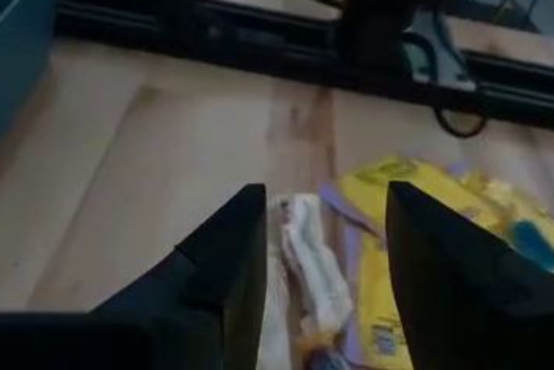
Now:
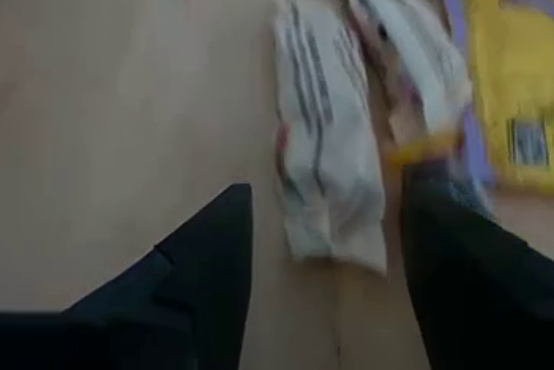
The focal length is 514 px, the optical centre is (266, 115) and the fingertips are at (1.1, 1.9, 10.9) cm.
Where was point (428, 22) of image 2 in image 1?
[328, 263]
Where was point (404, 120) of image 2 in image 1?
[309, 324]
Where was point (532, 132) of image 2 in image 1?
[386, 334]
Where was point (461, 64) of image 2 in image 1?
[346, 289]
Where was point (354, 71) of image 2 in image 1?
[279, 294]
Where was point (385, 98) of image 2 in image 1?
[301, 309]
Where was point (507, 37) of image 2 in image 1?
[379, 271]
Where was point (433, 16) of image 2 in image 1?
[332, 258]
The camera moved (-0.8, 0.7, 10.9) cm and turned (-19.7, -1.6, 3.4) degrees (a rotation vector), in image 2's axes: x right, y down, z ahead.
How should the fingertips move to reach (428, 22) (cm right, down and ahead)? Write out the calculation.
Match in image 1: (328, 263)
Lens distortion: small
Without the rotation = (328, 263) rotated by (19.7, 1.6, -3.4) degrees = (343, 78)
Parallax in x = 343 - 428 = -85 px
Pixels from centre = 343 - 266 = 77 px
Depth = (focal length * move right - pixels from centre * move ahead) / parallax = (514 * (-0.8) - 77 * 10.9) / (-85) = (-411.2 - 839.3) / (-85) = -1250.5 / (-85) = 14.7 cm
Right of the camera = (x - centre x) * depth / focal length = (428 - 266) * 14.7 / 514 = 4.6 cm
Down from the camera = (y - centre y) * depth / focal length = (22 - 115) * 14.7 / 514 = -2.7 cm
Offset = (right, down, depth) - fingertips = (4.6, -2.7, 14.7) - (1.1, 1.9, 10.9) = (3.5, -4.6, 3.8) cm
Would closing now pinch that exact spot? no
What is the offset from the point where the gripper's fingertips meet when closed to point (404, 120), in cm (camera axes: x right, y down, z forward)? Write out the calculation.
Match in image 1: (309, 324)
Lens distortion: small
Without the rotation = (309, 324) rotated by (19.7, 1.6, -3.4) degrees = (326, 134)
Parallax in x = 326 - 404 = -78 px
Pixels from centre = 326 - 266 = 60 px
Depth = (focal length * move right - pixels from centre * move ahead) / parallax = (514 * (-0.8) - 60 * 10.9) / (-78) = (-411.2 - 654) / (-78) = -1065.2 / (-78) = 13.7 cm
Right of the camera = (x - centre x) * depth / focal length = (404 - 266) * 13.7 / 514 = 3.7 cm
Down from the camera = (y - centre y) * depth / focal length = (120 - 115) * 13.7 / 514 = 0.1 cm
Offset = (right, down, depth) - fingertips = (3.7, 0.1, 13.7) - (1.1, 1.9, 10.9) = (2.6, -1.8, 2.8) cm
Would closing now pinch that exact spot? no
